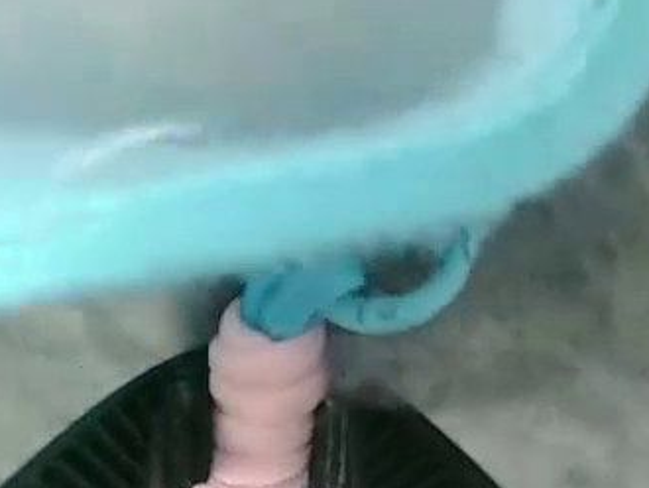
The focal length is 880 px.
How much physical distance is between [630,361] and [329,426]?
4.1 centimetres

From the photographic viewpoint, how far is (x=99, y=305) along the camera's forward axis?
0.391 ft

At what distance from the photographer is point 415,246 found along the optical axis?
0.115 m

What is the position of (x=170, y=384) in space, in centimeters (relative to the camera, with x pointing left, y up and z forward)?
(2.0, -1.8, 11.5)

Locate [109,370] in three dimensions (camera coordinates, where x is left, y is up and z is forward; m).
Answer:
(0.030, -0.018, 0.123)

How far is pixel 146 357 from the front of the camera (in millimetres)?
121

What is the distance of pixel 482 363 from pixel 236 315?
0.113 ft

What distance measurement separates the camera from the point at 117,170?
0.111 m

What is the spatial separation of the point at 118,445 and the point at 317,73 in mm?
51

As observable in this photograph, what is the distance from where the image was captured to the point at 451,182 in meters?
0.108

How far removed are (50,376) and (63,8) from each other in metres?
0.050

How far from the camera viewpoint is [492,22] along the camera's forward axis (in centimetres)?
10.4

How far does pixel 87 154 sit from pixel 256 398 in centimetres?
3.7

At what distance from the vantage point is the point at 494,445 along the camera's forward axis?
125 mm

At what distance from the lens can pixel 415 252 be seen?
0.379 feet

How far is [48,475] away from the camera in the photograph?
0.331 ft

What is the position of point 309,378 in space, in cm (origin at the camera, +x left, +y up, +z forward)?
(0.2, -1.7, 11.3)
